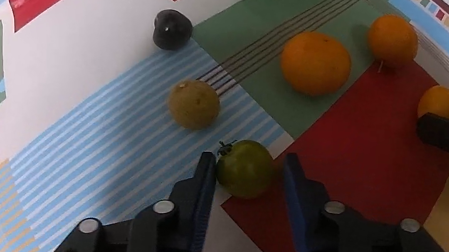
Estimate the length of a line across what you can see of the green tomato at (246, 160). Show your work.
Physical span ≈ 2.9 cm
Edges: (246, 139), (246, 199)
Apparent span = 199 − 139 = 60 px
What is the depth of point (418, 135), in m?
0.141
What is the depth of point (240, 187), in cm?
11.1
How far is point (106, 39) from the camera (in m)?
0.176
